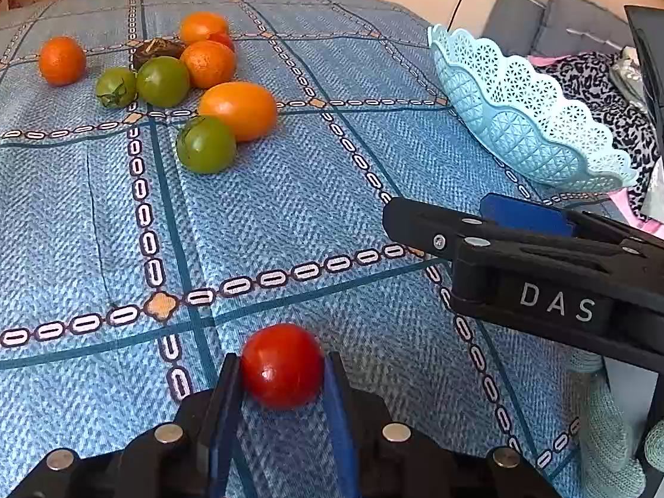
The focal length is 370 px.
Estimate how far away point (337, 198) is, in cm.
18.8
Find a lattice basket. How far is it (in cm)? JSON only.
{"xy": [515, 110], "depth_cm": 16.7}
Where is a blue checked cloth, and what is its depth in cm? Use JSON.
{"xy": [26, 281], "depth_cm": 12.9}
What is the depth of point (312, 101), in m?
0.241
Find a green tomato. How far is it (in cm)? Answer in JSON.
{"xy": [204, 142], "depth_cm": 16.4}
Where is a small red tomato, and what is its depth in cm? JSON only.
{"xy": [280, 365], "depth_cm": 11.1}
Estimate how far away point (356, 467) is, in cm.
7.0
